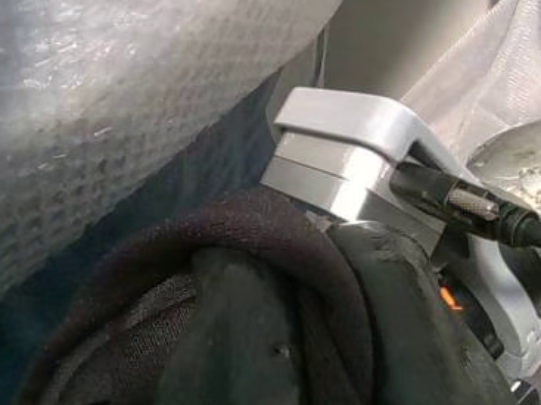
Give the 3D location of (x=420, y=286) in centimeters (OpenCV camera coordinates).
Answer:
(1.9, 1.1, 7.7)

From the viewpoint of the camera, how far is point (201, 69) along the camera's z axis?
198 millimetres

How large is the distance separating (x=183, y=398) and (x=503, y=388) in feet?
0.115

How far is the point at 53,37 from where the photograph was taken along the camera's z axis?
12.1 centimetres

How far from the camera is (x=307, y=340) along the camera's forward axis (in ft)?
0.227

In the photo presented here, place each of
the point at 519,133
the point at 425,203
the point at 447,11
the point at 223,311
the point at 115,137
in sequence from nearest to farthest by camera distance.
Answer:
the point at 223,311, the point at 425,203, the point at 115,137, the point at 519,133, the point at 447,11

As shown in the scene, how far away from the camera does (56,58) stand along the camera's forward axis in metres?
0.127

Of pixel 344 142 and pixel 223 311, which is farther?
pixel 344 142

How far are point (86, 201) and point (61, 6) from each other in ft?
0.277

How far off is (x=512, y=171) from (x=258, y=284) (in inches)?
6.29

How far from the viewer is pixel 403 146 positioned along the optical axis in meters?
0.134

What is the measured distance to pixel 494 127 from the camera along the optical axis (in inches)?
16.53

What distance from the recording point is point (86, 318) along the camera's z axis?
10.2cm

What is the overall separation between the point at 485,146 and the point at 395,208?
0.364 feet

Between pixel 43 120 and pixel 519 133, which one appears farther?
pixel 519 133

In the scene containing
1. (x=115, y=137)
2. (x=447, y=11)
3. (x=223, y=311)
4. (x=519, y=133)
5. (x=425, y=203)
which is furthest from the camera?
(x=447, y=11)

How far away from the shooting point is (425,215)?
0.141 meters

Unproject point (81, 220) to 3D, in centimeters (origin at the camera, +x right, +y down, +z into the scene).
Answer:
(-6.4, 0.6, 20.1)

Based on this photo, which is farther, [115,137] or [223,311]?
[115,137]

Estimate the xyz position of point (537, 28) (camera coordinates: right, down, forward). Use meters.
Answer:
(0.165, -0.108, 0.371)

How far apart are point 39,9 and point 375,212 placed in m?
0.082

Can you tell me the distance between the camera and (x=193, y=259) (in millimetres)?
93

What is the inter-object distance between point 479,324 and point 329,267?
0.372 ft
